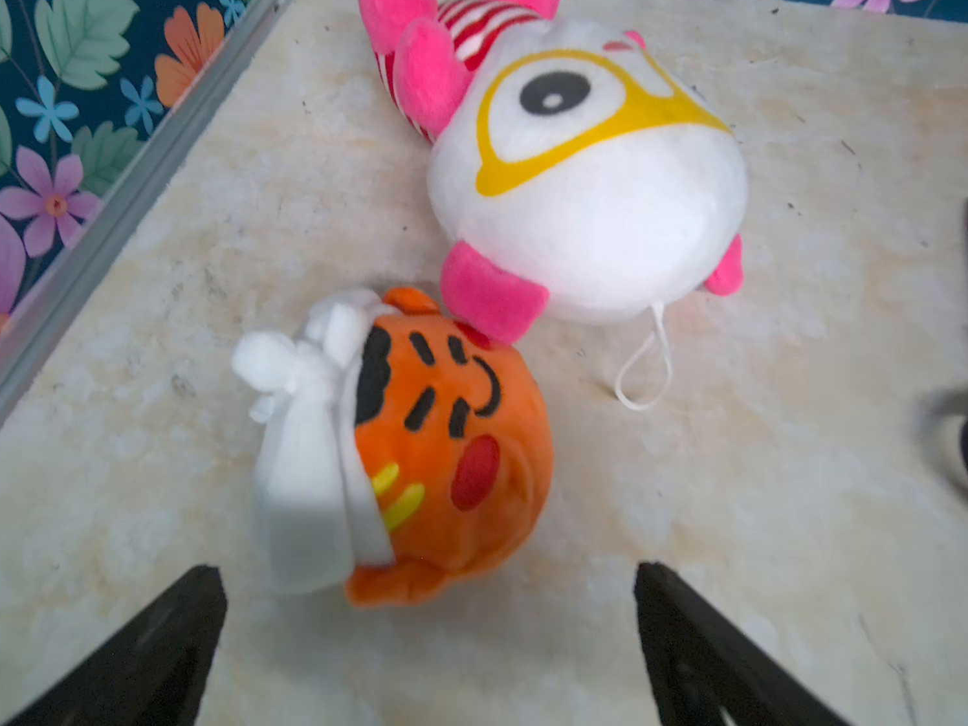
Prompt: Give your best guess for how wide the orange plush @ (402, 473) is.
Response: 8.6 centimetres

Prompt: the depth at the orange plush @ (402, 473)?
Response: 11.6 centimetres

